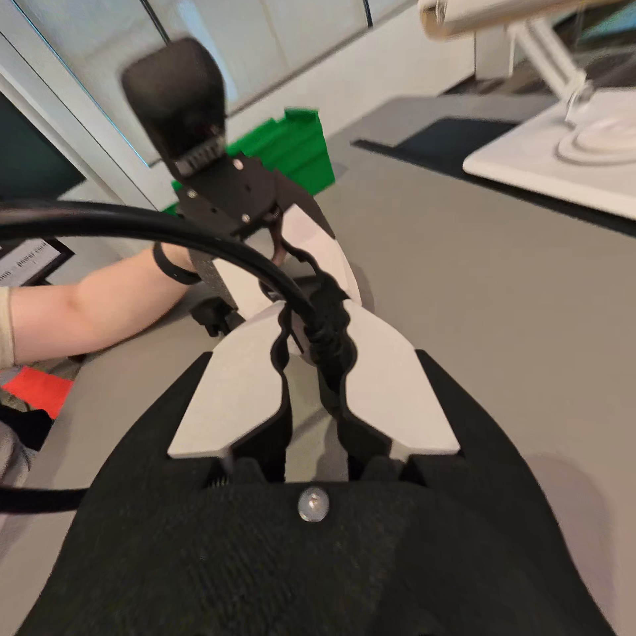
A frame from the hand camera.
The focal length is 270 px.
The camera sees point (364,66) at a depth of 237 centimeters.
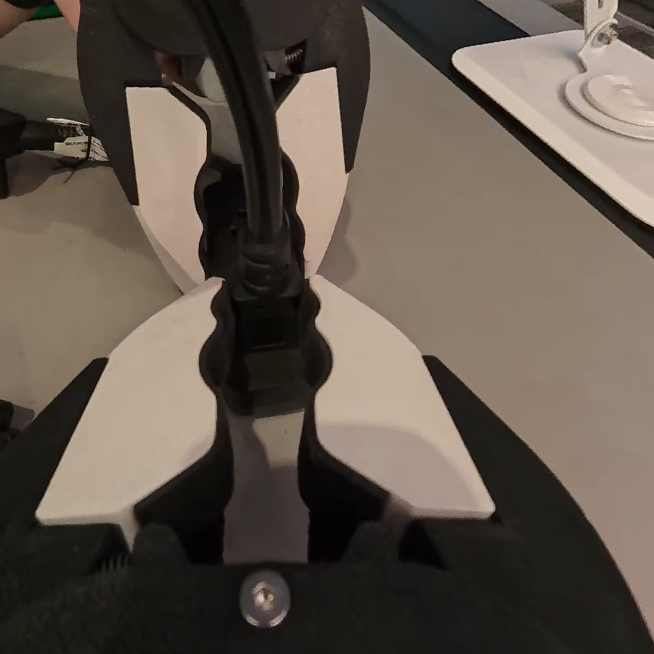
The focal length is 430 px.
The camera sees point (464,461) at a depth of 8 centimeters.
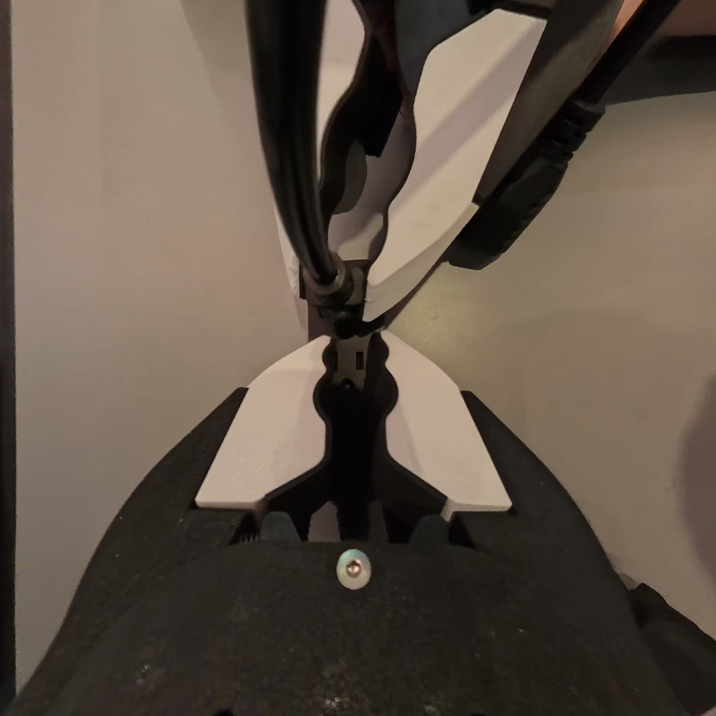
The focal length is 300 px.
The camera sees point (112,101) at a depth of 18 centimeters.
